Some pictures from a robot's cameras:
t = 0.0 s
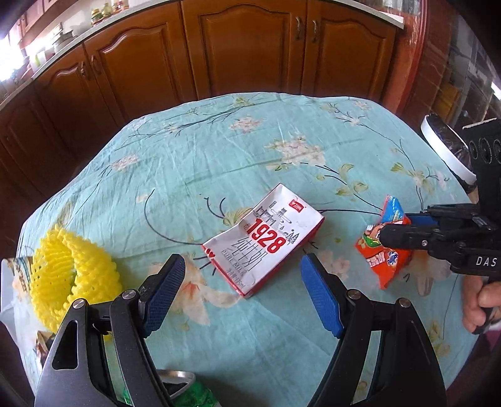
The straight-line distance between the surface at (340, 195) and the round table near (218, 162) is 0.140 m.
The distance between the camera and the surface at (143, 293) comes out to 0.074 m.
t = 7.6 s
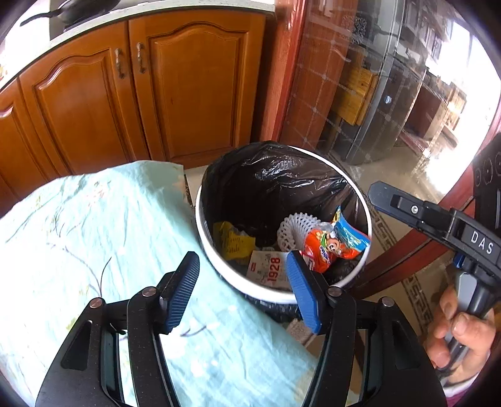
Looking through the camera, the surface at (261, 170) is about 0.262 m away.
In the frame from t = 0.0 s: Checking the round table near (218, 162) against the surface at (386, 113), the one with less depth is the round table near (218, 162).
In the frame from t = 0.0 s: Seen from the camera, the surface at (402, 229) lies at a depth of 0.101 m.
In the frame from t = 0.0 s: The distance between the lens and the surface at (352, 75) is 0.618 m.
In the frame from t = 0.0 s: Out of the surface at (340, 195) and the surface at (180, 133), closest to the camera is the surface at (340, 195).
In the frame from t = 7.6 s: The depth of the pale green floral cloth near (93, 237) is 0.184 m.
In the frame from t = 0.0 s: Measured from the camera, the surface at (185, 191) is 0.199 m away.
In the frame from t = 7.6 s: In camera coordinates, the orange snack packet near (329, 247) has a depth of 0.190 m.
